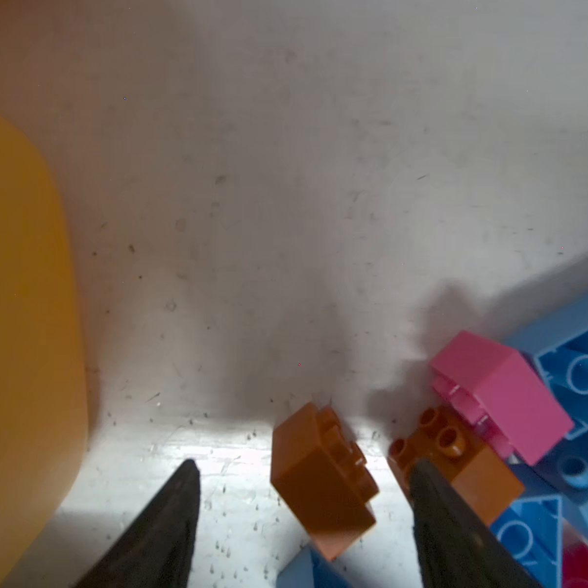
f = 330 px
To spot the pink lego located at [486, 380] near the end of an edge-to-edge sweep of the photo, should the sweep begin at the left or right edge? -> left
Which side of the small brown lego located at [322, 480], left or right as the camera sees it, would you poke so that it slides farther from the pink lego located at [486, 380]? -> right
